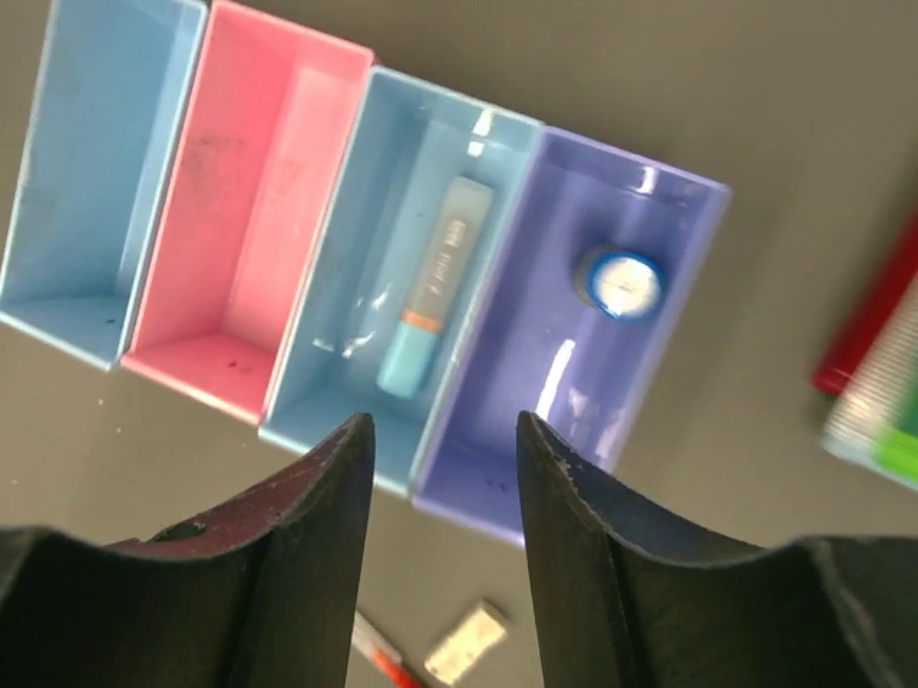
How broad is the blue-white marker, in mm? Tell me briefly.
23 millimetres or so.
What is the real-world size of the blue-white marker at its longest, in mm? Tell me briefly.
Best guess, 119 millimetres.
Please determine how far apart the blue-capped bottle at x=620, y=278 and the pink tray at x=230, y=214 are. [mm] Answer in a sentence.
The distance is about 203 millimetres.
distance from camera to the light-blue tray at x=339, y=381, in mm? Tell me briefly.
Looks like 323 millimetres.
